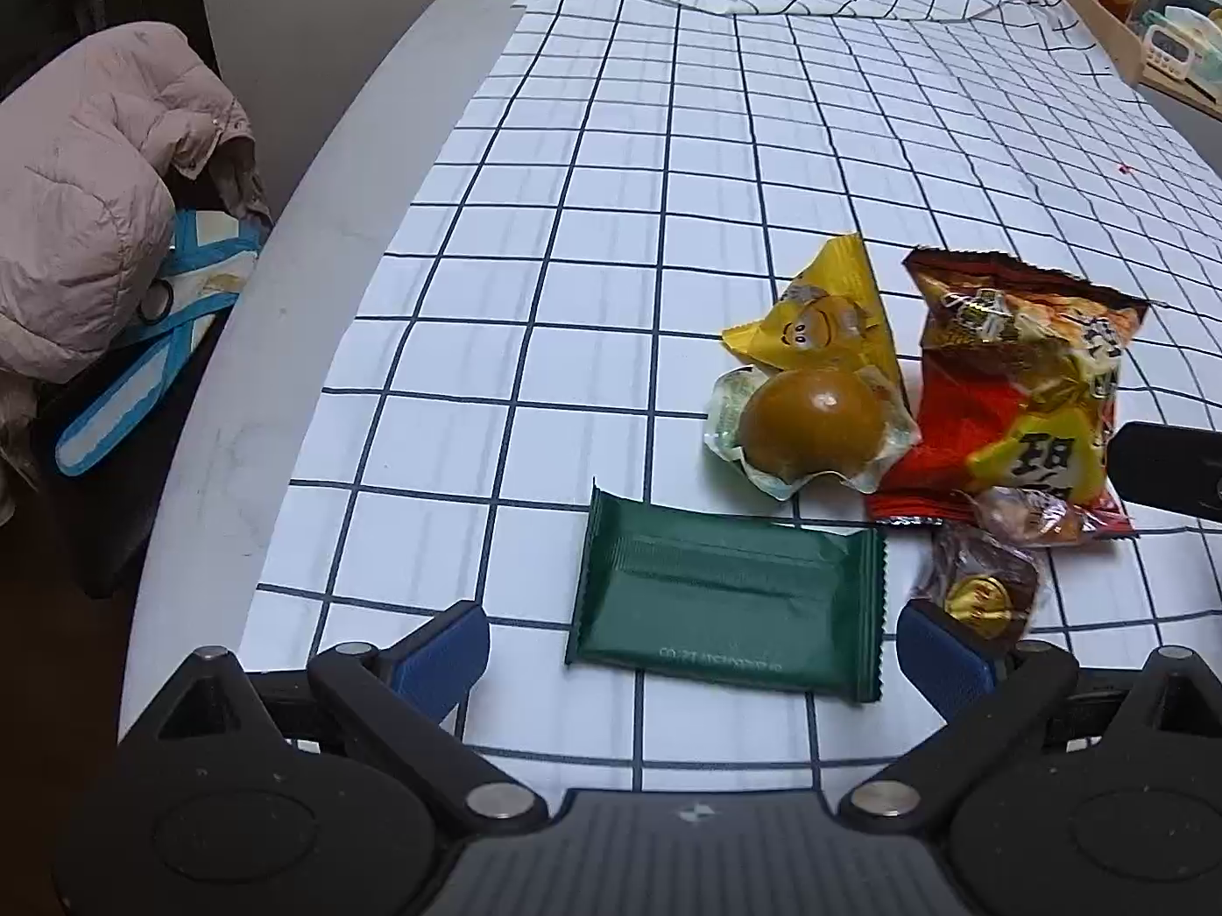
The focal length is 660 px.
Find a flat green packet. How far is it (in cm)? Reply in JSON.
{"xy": [726, 598], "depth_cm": 17.7}
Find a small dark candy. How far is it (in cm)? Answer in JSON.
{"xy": [986, 576], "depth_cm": 17.2}
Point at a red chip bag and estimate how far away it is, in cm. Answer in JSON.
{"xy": [1024, 394], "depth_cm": 18.2}
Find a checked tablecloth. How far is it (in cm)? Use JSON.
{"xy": [615, 215], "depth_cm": 28.3}
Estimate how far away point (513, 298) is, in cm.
24.6
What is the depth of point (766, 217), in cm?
29.5
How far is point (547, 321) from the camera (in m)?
0.241
